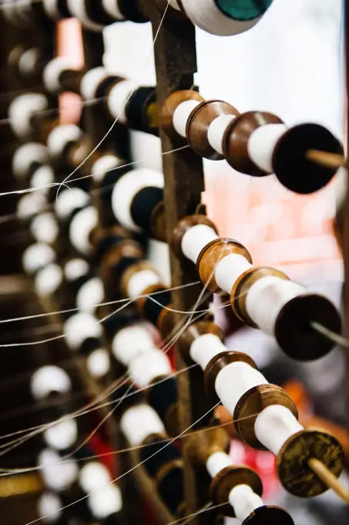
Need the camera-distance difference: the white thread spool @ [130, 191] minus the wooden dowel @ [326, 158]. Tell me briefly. 31.8 cm.
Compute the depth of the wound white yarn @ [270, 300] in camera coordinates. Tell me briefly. About 63.6 cm from the camera.
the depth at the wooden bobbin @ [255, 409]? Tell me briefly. 70.4 cm from the camera.
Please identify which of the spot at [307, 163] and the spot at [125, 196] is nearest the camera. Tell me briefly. Going with the spot at [307, 163].
